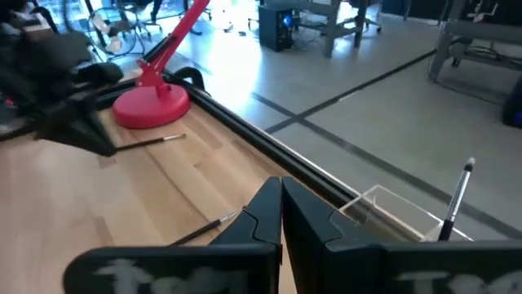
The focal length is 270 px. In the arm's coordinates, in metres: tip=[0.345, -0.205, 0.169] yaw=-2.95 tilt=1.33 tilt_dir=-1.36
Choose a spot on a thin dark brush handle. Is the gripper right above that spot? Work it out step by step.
Thin dark brush handle: at (210, 225)
Spot straight below the gripper: below the image
Gap right in the image ≈ -0.080 m
Gap up in the image ≈ 0.122 m
Image right, in the arm's axes = (cos(yaw), sin(yaw)) = (cos(-2.95), sin(-2.95)) = (-0.982, -0.190)
Image up, in the arm's axes = (-sin(yaw), cos(yaw)) = (0.190, -0.982)
Move = gap right × image right + gap up × image up = -0.080 × (-0.982, -0.190) + 0.122 × (0.190, -0.982) = (0.102, -0.105) m
New position = tip + move = (0.345, -0.205) + (0.102, -0.105) = (0.447, -0.310) m
Length of the move = √(0.102² + (-0.105)²) = 0.146 m
Lined up (within 0.02 m)? 0.146 ≥ 0.02, so no
